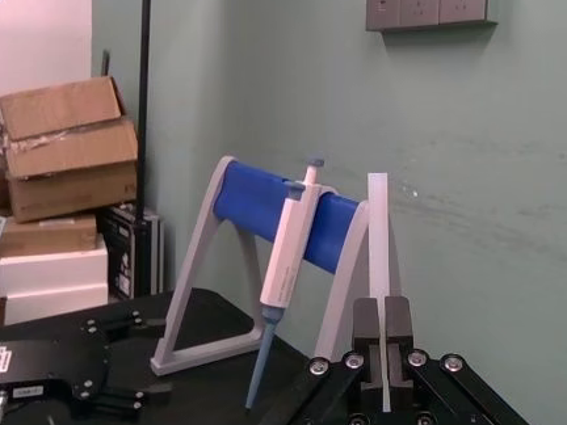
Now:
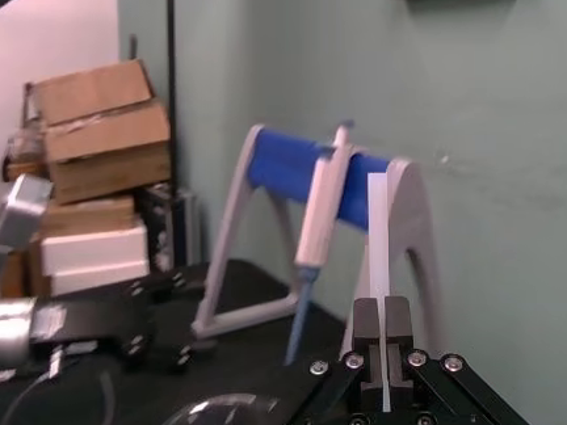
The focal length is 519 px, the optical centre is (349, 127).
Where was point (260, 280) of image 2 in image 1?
[224, 312]
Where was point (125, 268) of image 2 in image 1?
[84, 291]
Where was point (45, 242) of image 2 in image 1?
[0, 262]
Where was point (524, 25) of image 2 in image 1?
[496, 66]
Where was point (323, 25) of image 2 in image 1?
[299, 53]
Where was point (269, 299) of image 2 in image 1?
[232, 334]
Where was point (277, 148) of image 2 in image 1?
[246, 183]
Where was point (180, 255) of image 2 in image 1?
[142, 280]
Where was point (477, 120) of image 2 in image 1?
[448, 156]
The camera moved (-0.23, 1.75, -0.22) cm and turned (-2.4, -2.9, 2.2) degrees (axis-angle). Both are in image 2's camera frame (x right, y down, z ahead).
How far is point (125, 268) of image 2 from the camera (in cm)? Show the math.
In image 1: (84, 291)
Lens distortion: small
With the camera's turn undone = (84, 291) rotated by (2.4, 2.9, -2.2) degrees = (125, 273)
Parallax in y = 273 - 268 = 5 px, too small to triangulate
Depth by eye ≈ 169.1 cm
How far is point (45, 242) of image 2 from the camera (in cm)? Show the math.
In image 1: (0, 262)
Lens distortion: small
With the camera's turn undone = (0, 262) rotated by (2.4, 2.9, -2.2) degrees = (45, 247)
Parallax in y = 247 - 242 = 5 px, too small to triangulate
Depth by eye ≈ 160.3 cm
